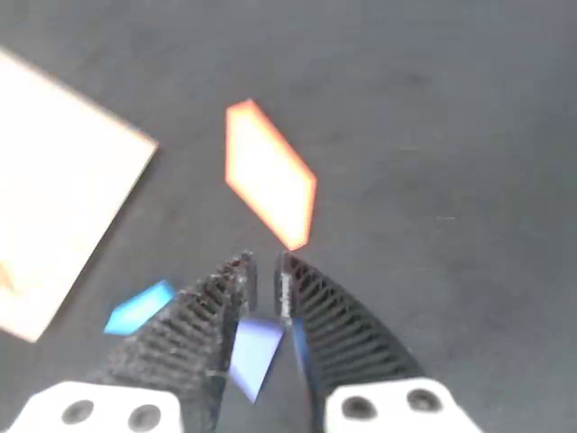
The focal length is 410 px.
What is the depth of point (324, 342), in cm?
9.1
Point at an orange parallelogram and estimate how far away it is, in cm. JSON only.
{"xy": [267, 173], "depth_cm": 19.5}
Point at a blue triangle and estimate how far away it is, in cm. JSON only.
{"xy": [129, 316], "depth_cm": 21.6}
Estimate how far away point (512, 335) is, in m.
0.244
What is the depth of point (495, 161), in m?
0.206
